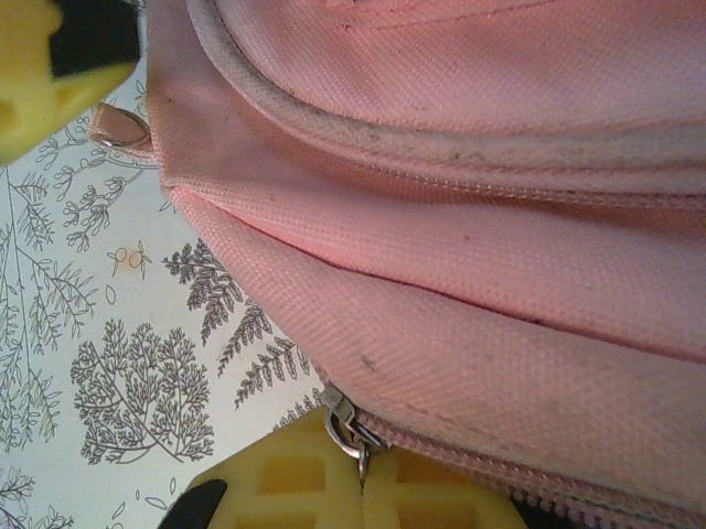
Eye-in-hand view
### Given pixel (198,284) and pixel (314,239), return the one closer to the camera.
pixel (314,239)

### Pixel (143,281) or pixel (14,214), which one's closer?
pixel (143,281)

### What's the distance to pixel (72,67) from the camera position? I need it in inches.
3.0 inches

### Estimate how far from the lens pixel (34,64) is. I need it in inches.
2.8 inches

